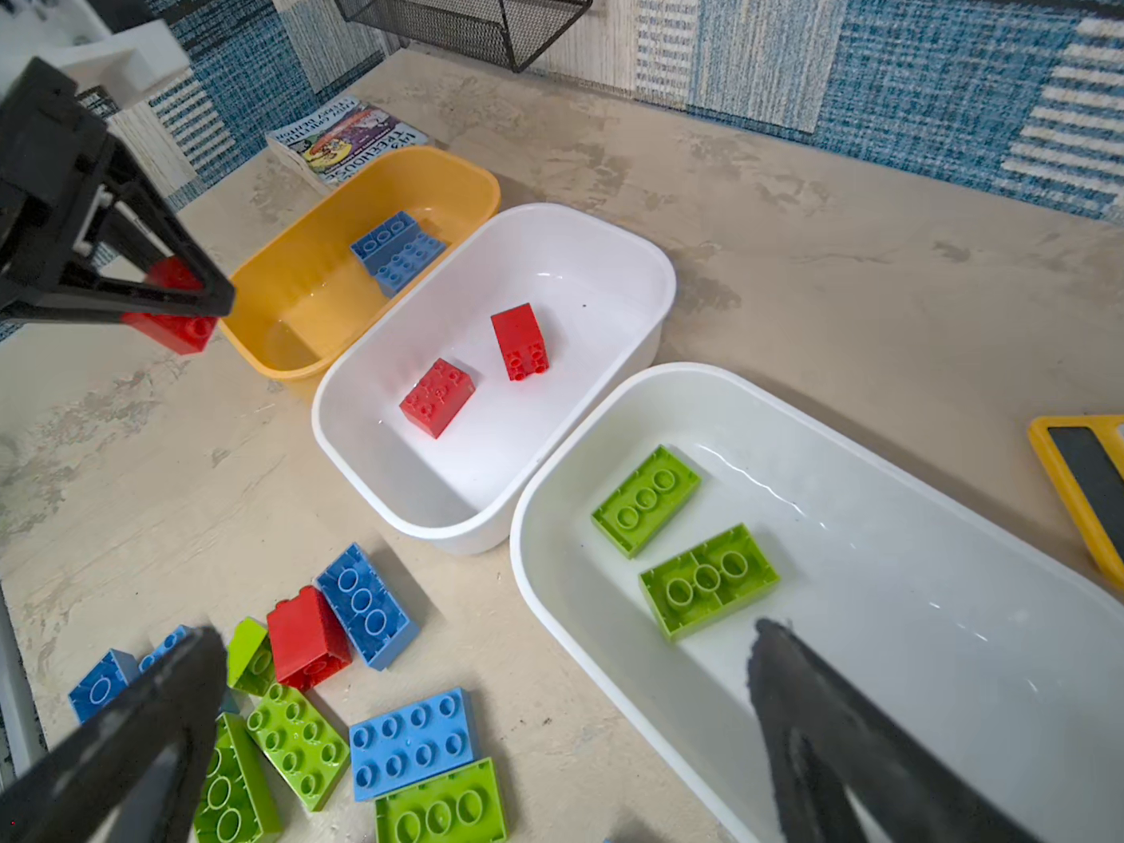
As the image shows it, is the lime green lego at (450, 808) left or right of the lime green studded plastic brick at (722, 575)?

left

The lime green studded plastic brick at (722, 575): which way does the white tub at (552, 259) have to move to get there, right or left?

right

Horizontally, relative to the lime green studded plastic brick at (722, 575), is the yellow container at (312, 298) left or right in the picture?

left

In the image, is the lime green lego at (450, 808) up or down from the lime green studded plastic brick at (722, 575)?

down

